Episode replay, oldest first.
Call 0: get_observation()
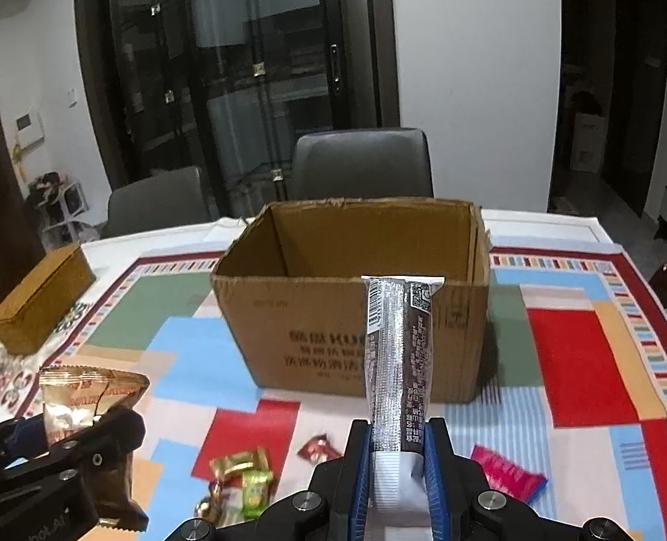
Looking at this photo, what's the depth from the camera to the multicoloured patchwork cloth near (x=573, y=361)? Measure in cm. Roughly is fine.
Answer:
34 centimeters
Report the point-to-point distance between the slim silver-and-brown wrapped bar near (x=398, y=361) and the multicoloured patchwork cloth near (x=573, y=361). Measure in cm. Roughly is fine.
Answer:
34 centimeters
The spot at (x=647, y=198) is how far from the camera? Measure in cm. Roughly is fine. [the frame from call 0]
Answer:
198 centimeters
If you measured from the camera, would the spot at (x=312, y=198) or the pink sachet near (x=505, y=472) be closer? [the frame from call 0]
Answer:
The pink sachet near (x=505, y=472)
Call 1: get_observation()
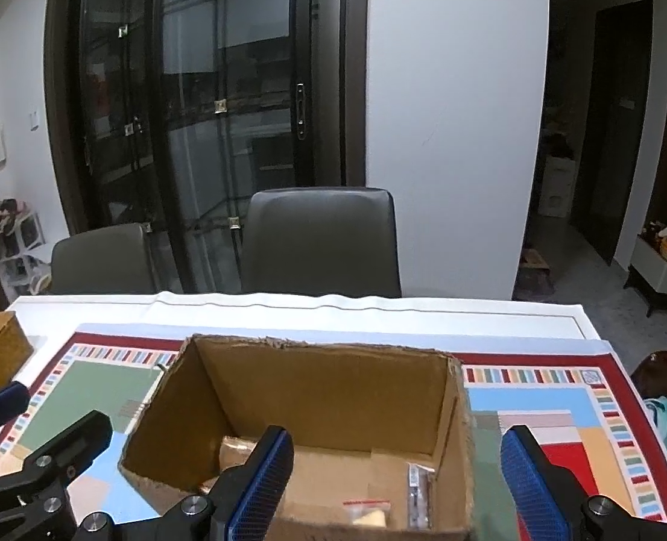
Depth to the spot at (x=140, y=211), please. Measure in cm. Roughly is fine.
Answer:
173 centimeters
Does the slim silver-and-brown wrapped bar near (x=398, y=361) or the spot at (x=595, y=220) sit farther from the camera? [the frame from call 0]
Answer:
The spot at (x=595, y=220)
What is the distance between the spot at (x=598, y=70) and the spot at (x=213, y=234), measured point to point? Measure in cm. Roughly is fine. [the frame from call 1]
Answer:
315 centimeters
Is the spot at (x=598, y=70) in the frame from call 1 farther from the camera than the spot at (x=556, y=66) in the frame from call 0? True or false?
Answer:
True
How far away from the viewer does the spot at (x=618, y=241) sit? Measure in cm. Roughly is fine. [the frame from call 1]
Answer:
210 centimeters
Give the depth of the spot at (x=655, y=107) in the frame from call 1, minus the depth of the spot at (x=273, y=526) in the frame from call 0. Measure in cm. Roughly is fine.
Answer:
147 centimeters
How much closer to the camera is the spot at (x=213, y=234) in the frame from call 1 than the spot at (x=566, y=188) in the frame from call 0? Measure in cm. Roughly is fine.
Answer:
93 centimeters
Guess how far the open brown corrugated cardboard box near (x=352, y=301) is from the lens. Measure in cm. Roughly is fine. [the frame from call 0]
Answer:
28 centimeters
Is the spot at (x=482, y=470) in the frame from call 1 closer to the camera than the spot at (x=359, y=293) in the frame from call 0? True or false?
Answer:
False
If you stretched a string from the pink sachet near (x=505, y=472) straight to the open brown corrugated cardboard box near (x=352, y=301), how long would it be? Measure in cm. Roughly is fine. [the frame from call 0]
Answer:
18 centimeters
